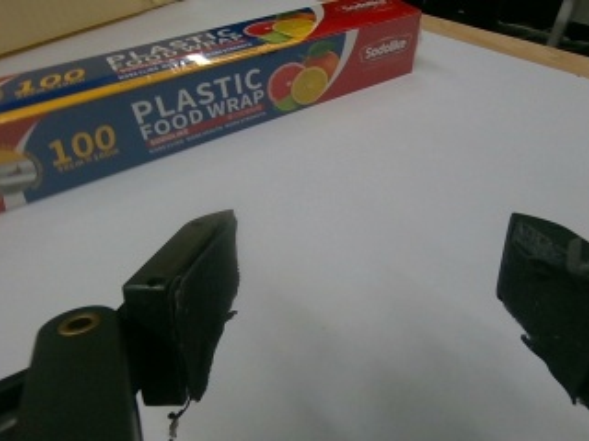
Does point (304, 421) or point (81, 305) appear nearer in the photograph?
point (304, 421)

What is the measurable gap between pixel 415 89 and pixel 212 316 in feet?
0.971

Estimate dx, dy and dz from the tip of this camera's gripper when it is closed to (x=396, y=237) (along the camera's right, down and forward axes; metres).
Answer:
(0.038, 0.003, 0.104)

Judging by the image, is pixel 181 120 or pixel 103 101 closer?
pixel 103 101

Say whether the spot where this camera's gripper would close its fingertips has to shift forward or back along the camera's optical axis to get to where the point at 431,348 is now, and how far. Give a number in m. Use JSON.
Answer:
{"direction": "forward", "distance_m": 0.060}

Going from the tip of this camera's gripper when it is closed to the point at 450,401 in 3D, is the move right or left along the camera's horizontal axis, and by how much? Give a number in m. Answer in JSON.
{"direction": "right", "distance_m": 0.044}

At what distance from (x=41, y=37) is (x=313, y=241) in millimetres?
359

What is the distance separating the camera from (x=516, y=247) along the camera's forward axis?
89mm

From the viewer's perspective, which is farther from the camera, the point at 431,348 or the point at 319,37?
the point at 319,37

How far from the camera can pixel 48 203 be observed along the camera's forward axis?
9.79 inches

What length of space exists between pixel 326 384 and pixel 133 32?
1.334ft

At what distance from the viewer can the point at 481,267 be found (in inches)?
7.82

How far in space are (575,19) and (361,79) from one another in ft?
4.930

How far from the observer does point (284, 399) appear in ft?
0.528

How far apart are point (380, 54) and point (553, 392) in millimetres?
263

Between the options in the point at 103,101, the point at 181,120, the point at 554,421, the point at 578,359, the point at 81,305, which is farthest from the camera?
the point at 181,120

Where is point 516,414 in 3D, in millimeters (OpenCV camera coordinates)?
(87, 76, 149)

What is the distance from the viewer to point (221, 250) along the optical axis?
8.9cm

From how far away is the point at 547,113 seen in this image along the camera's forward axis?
0.293m

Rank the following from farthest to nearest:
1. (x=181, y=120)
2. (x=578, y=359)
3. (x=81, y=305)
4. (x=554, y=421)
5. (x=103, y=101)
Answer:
1. (x=181, y=120)
2. (x=103, y=101)
3. (x=81, y=305)
4. (x=554, y=421)
5. (x=578, y=359)

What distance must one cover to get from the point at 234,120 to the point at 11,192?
0.137 meters

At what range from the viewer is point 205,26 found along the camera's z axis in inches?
16.82

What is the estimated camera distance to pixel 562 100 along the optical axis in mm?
304

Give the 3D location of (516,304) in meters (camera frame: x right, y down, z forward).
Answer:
(0.052, 0.020, 0.089)

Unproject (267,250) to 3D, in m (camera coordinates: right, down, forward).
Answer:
(-0.014, 0.016, 0.214)

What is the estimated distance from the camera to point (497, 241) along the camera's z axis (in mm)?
209

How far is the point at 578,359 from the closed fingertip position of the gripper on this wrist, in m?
0.057
